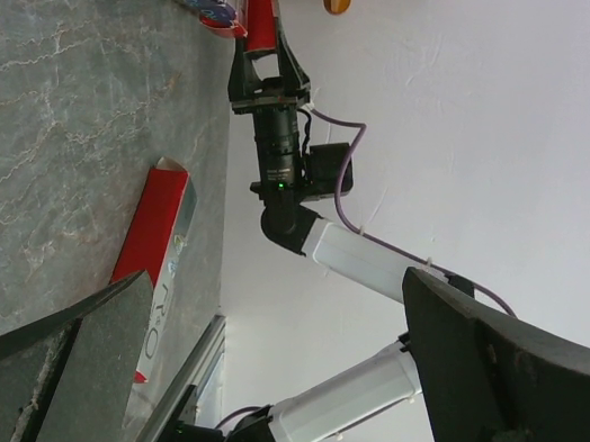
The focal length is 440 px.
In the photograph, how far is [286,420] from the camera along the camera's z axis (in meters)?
0.534

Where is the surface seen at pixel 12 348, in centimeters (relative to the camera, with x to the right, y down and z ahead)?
(-5.3, 2.4, 8.1)

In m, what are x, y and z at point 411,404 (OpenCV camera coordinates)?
(0.223, 0.352, 0.848)

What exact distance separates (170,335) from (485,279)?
56.4 centimetres

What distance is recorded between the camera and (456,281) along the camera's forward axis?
0.518m

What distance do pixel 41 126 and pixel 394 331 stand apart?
0.715 m

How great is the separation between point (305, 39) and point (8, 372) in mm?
721

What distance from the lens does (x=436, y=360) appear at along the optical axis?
0.118 m

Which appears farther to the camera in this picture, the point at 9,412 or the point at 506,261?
the point at 506,261

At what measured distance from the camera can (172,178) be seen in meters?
0.415

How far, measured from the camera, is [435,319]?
11.9 centimetres

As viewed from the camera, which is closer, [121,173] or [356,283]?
[121,173]

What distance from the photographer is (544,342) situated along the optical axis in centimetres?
8.5

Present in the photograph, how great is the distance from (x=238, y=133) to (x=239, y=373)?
1.545 ft

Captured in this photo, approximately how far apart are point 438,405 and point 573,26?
781mm

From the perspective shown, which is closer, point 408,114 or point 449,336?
point 449,336

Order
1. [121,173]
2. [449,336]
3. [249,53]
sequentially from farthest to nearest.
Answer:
[249,53] → [121,173] → [449,336]

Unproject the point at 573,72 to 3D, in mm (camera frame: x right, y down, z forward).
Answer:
(442, -236, 709)

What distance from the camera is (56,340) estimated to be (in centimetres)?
8.6

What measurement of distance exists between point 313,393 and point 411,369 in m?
0.124

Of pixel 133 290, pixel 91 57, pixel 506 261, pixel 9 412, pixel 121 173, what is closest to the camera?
pixel 9 412

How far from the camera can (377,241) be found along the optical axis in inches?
22.53

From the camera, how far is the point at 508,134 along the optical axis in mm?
740
